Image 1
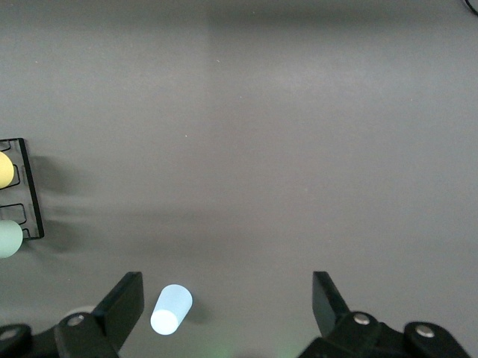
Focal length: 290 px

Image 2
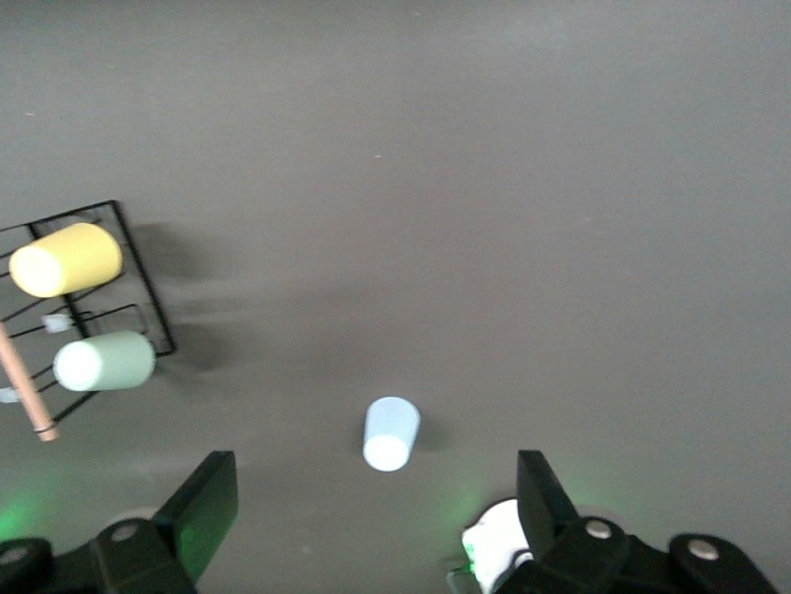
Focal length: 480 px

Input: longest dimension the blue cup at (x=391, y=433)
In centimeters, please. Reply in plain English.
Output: Around 10.6 cm long.
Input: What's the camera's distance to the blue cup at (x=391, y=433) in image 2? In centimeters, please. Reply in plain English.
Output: It's about 62.4 cm away.
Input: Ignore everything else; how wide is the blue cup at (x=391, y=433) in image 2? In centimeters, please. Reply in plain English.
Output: About 7.1 cm.
